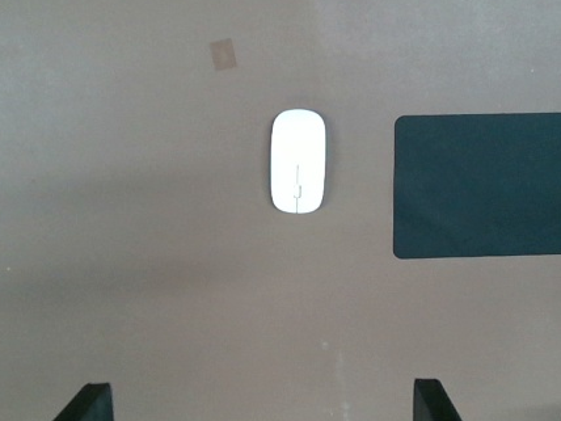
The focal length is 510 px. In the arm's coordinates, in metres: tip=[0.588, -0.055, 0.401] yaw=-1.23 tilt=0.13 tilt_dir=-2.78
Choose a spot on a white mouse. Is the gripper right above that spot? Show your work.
White mouse: at (298, 137)
Going straight down, the gripper lands at: (286, 176)
Offset right in the picture ≈ 0.013 m
Offset up in the picture ≈ 0.042 m
Picture right, in the arm's axes = (cos(yaw), sin(yaw)) = (cos(-1.23), sin(-1.23)) = (0.334, -0.942)
Picture up, in the arm's axes = (-sin(yaw), cos(yaw)) = (0.942, 0.334)
Move = offset right * picture right + offset up * picture up = 0.013 * (0.334, -0.942) + 0.042 * (0.942, 0.334) = (0.044, 0.002) m
Goal = tip + move = (0.588, -0.055) + (0.044, 0.002) = (0.632, -0.053) m
Length of the move = sqrt(0.044^2 + 0.002^2) = 0.044 m
Lined up (within 0.02 m)? 0.044 >= 0.02, so no
